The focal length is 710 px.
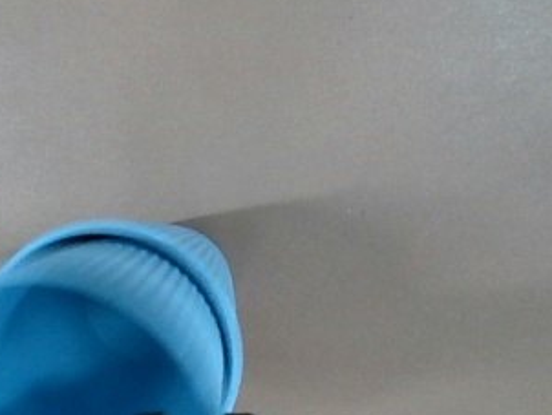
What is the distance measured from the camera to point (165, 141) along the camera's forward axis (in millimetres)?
306

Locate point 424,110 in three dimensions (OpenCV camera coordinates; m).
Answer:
(0.062, -0.041, 0.300)

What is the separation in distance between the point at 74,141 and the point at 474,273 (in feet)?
0.601

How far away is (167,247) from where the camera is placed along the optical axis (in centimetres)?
26.3

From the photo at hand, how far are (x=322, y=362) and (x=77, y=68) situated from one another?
0.553ft

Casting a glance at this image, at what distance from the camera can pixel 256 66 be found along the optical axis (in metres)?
0.301

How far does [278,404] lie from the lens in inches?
12.58

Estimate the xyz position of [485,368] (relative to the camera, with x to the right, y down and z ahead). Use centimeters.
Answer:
(9.1, 7.0, 31.3)

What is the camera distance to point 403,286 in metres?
0.310

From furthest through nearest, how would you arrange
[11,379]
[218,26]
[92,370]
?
[218,26]
[92,370]
[11,379]

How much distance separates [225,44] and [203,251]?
8.9 centimetres

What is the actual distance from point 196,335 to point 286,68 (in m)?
0.135

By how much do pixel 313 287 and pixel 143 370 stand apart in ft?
0.283

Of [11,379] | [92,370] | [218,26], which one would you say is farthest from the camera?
[218,26]

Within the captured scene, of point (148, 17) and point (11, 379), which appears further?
point (148, 17)

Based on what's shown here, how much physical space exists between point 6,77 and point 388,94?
167 mm

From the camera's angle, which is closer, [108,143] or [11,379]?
[11,379]

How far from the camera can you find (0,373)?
20.5 cm

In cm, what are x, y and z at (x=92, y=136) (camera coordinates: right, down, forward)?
(-8.1, -3.1, 30.7)

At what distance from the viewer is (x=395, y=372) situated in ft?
1.034

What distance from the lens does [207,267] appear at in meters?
0.268

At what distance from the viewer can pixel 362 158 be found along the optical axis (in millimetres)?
304

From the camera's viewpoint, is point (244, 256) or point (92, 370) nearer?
point (92, 370)
